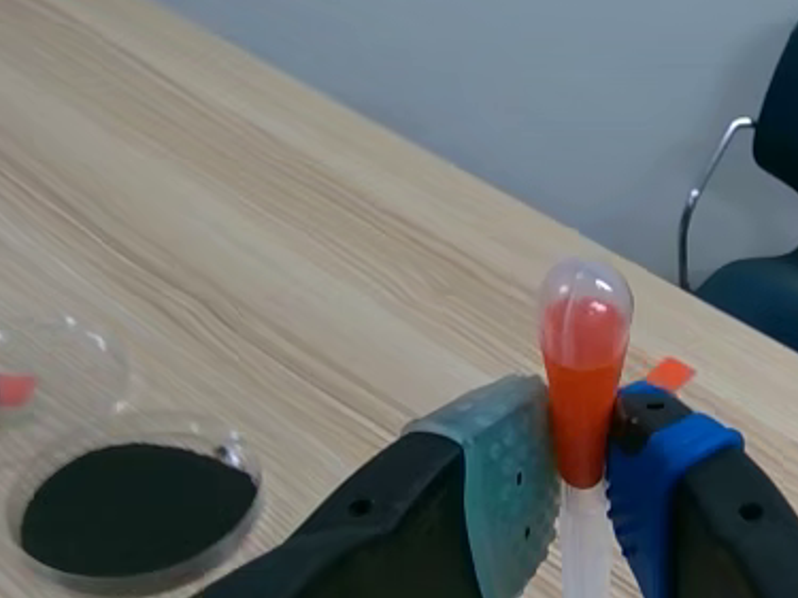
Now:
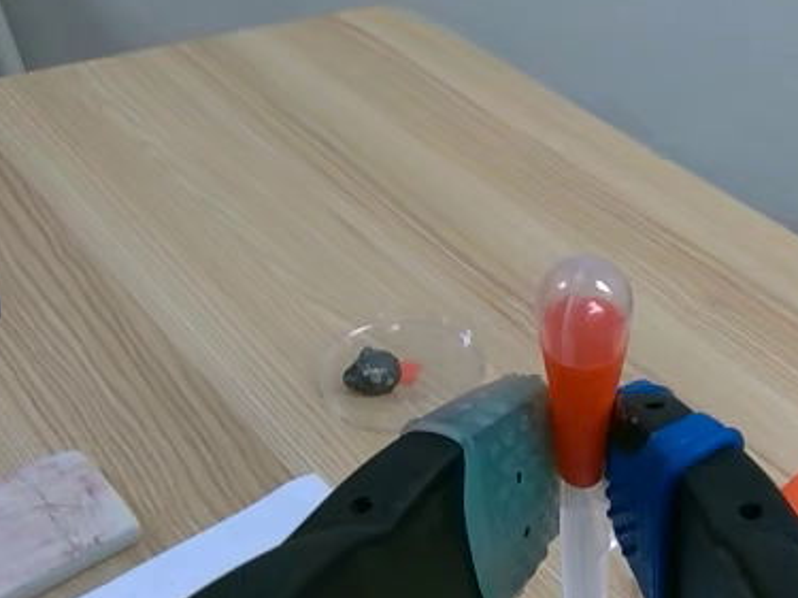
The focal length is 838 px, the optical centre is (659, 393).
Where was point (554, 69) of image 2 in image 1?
[310, 57]
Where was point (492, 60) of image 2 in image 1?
[195, 29]
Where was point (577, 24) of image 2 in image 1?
[332, 6]
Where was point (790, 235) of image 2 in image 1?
[536, 213]
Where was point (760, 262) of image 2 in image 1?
[498, 244]
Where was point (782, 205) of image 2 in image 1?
[574, 201]
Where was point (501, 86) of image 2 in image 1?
[201, 56]
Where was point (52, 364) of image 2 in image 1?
out of view
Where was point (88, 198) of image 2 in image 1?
out of view
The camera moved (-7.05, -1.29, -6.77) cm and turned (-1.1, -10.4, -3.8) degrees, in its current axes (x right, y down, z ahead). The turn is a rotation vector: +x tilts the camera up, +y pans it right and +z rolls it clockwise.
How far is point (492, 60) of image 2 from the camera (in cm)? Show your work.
Match in image 1: (195, 29)
Lens distortion: too large to triangulate
Depth ≈ 77.0 cm
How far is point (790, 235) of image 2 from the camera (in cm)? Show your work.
Match in image 1: (536, 213)
Lens distortion: small
With the camera's turn undone = (536, 213) rotated by (1.1, 10.4, 3.8) degrees = (701, 195)
Parallax in x = 701 − 790 = -89 px
Pixels from centre = 701 − 659 = 42 px
Depth = (focal length × move right − pixels from centre × move ahead) / parallax = (838 × (-7.05) − 42 × (-6.77)) / (-89) = (-5907.9 − (-284.34)) / (-89) = -5623.56 / (-89) = 63.2 cm
